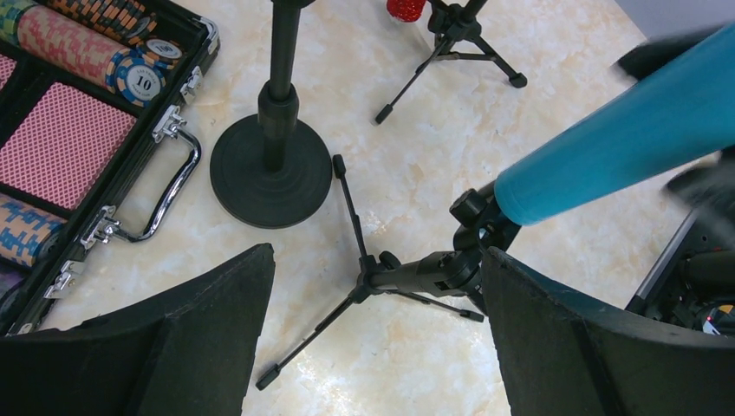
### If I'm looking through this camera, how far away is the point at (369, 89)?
39.9 cm

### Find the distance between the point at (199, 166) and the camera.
33.6 cm

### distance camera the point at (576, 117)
46.9 cm

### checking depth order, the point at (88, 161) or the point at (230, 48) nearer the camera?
the point at (88, 161)

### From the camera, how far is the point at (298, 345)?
32.7 cm

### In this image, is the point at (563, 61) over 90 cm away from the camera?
no

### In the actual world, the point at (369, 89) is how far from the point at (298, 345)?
26.4 cm

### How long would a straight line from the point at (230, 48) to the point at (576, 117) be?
41.2 cm

